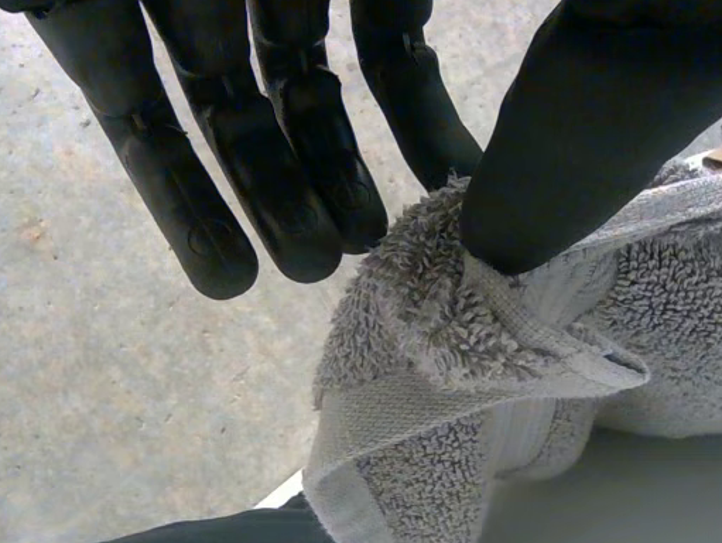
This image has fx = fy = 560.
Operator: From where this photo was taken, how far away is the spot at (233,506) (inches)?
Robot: 26.2 in.
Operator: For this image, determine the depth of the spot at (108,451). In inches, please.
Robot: The camera is 24.6 in from the spot at (108,451).
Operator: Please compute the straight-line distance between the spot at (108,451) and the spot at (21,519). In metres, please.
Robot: roughly 0.106 m
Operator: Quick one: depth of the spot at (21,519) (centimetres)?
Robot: 59.1 cm, roughly.
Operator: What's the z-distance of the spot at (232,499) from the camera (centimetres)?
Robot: Estimated at 66.6 cm.
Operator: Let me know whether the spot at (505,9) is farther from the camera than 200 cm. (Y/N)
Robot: N
